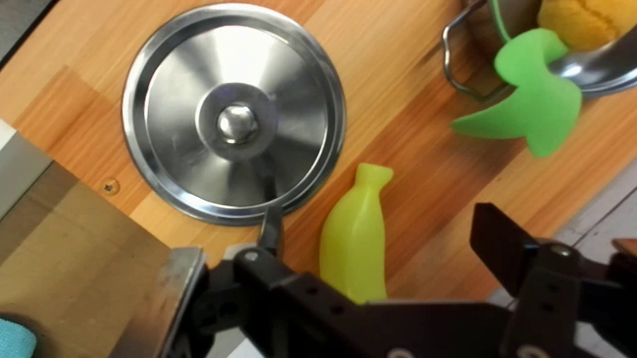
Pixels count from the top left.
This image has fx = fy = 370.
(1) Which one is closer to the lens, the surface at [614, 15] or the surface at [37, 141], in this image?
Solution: surface at [614, 15]
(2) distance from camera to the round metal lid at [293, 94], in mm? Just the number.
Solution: 165
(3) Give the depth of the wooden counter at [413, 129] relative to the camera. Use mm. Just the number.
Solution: 178
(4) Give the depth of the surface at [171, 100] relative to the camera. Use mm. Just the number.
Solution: 160
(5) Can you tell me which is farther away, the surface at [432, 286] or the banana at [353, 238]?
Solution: surface at [432, 286]
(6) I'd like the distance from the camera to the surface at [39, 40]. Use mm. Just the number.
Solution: 151
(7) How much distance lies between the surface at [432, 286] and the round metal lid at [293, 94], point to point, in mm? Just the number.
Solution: 127
